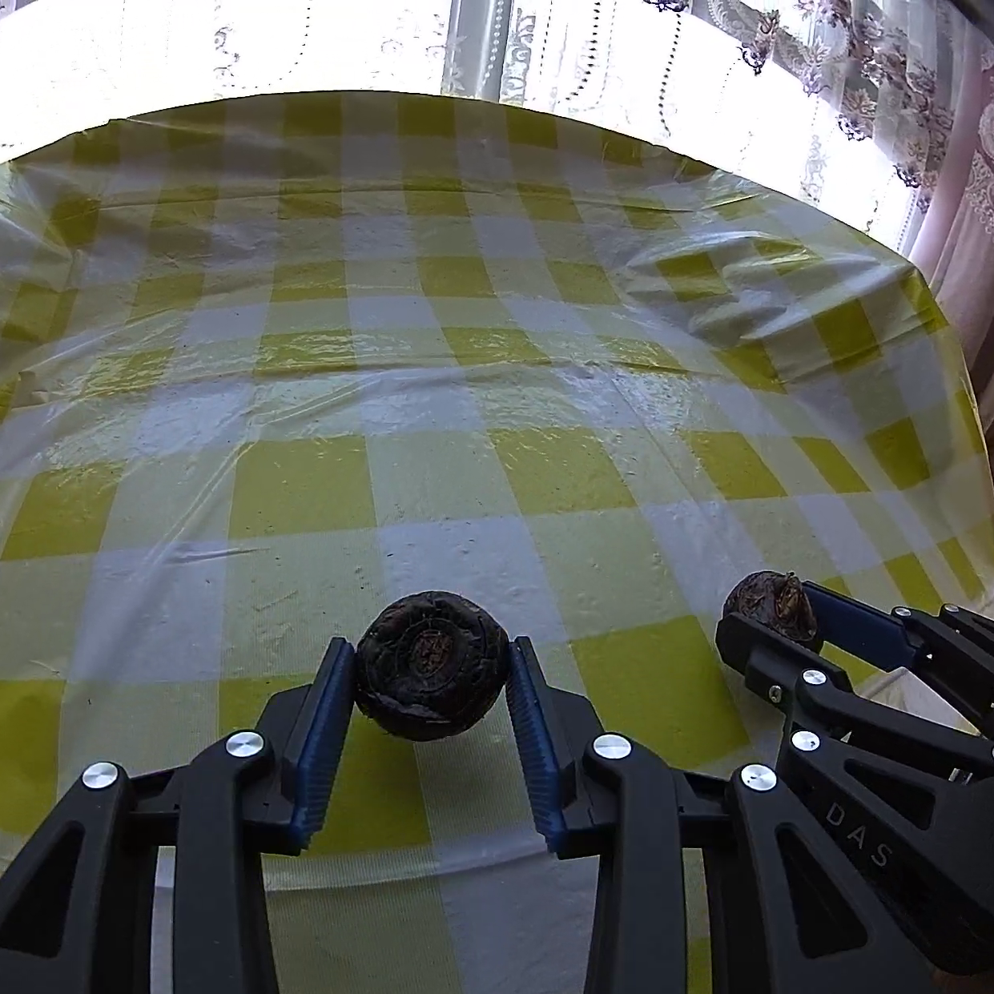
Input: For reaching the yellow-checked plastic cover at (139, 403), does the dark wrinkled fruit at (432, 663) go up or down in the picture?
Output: up
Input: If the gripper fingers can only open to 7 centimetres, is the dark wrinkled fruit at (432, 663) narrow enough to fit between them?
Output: yes
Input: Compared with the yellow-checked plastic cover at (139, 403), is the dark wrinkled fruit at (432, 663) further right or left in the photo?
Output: right
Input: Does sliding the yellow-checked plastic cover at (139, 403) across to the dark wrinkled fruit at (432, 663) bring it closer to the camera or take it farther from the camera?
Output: closer
